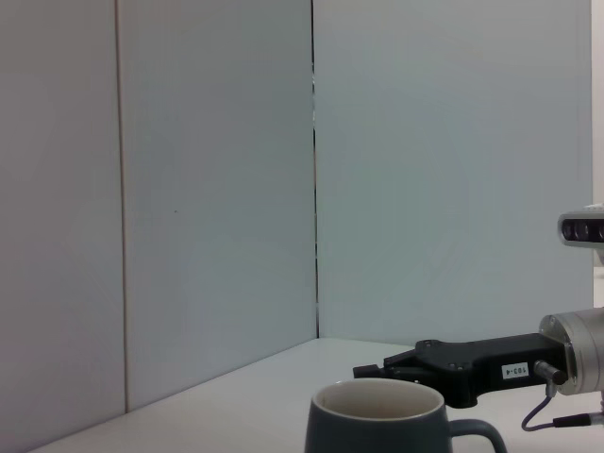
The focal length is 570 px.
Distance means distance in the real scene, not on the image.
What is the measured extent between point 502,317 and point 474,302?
4.2 cm

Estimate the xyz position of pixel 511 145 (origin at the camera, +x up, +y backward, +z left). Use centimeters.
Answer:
(11.3, -78.4, -29.3)

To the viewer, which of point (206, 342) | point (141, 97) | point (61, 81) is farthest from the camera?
point (206, 342)

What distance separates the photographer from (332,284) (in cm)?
94.6

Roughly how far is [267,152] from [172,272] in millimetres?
249

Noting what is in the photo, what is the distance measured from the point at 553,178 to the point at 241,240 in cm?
41.8

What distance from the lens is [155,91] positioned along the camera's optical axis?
0.634 m

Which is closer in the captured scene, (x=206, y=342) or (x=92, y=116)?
(x=92, y=116)

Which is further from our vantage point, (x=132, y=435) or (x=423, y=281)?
(x=423, y=281)

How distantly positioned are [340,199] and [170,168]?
351mm

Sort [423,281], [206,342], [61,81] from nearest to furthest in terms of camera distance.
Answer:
[61,81], [206,342], [423,281]

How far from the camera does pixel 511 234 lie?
2.592 feet

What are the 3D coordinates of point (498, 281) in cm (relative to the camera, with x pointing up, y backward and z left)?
(-7.3, -80.2, -28.1)

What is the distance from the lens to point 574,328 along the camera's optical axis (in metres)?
0.425

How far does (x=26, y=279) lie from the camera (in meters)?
0.508

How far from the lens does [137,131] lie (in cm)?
61.3

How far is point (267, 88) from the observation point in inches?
32.27

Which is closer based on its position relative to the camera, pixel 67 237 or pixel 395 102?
pixel 67 237

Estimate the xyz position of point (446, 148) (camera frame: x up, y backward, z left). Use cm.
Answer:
(11.6, -83.3, -21.8)

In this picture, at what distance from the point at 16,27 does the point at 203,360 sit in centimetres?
41.4

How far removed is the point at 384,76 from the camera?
88.1 cm

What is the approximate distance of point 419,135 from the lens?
85.4 centimetres

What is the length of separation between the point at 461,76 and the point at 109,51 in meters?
0.484
